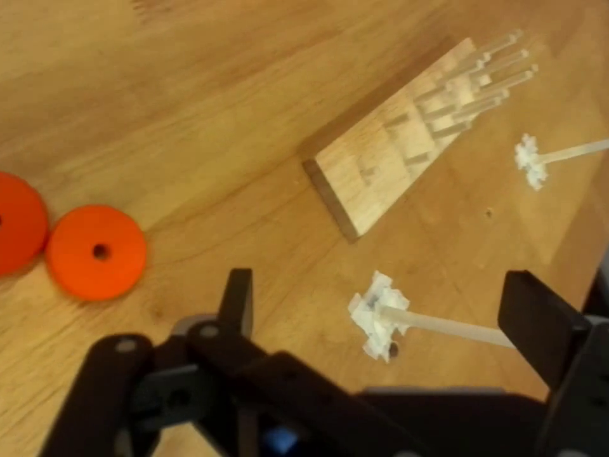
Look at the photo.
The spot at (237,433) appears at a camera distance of 9.8 cm.
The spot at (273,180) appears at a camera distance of 24.8 cm.
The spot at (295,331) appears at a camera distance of 24.1 cm.
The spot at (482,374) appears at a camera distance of 33.8 cm.
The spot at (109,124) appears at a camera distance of 19.7 cm.
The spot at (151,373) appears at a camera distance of 10.5 cm.
